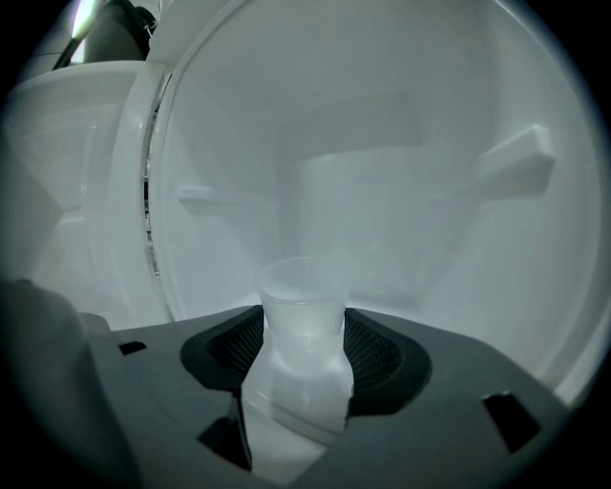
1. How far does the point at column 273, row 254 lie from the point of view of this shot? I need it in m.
0.230m
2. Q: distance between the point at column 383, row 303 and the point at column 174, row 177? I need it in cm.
28.0cm
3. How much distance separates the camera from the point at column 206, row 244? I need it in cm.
14.1cm
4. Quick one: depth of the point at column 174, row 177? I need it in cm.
10.3cm
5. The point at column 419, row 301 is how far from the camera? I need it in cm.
14.5cm
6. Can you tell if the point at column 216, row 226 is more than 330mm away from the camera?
no
